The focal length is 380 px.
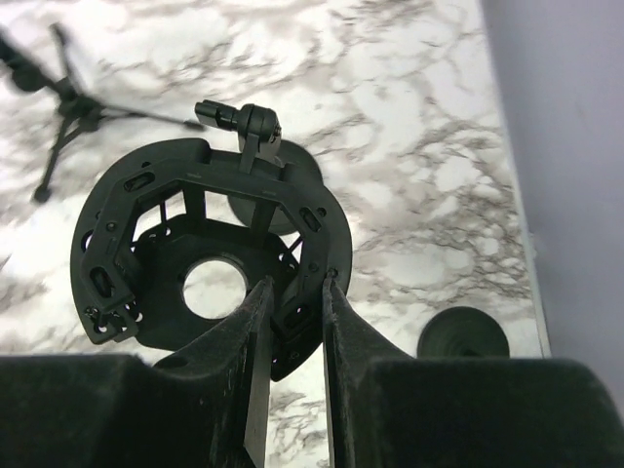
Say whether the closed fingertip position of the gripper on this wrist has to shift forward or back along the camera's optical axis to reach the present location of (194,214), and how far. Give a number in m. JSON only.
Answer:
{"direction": "forward", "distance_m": 0.025}

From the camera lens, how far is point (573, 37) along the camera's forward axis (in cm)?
39.3

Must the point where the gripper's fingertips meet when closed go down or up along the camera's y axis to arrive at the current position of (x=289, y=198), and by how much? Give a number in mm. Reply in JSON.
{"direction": "up", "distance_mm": 35}

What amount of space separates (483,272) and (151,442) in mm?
480

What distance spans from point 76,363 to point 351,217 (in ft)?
1.390

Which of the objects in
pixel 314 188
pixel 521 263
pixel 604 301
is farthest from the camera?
pixel 521 263

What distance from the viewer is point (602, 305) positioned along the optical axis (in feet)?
1.360

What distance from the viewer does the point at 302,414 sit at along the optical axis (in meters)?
0.441

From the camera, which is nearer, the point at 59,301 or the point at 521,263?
the point at 59,301

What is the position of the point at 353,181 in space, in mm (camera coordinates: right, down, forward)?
(46, -64, 453)

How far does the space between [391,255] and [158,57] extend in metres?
0.357

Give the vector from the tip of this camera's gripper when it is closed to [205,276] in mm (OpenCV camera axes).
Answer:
(-119, 26, 287)

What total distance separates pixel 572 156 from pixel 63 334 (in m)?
0.600

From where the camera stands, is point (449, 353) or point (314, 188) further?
point (449, 353)

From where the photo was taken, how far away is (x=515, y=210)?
469 mm

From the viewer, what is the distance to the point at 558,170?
44.3 cm

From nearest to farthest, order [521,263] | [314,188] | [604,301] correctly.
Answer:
[314,188], [604,301], [521,263]

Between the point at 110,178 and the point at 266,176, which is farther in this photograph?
the point at 266,176

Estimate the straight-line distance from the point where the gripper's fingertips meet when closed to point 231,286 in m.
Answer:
0.304

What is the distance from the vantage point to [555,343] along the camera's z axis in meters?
0.495

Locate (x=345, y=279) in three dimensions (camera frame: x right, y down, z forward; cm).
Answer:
(1.3, 1.8, 16.2)

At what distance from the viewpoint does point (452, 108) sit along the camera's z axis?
0.465m

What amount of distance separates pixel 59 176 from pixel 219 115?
0.360 m

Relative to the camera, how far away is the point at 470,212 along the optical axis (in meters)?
0.463

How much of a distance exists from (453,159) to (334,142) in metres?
0.147

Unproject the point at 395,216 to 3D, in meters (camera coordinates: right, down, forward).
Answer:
(0.096, -0.023, 0.456)

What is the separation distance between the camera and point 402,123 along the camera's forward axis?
46.0cm
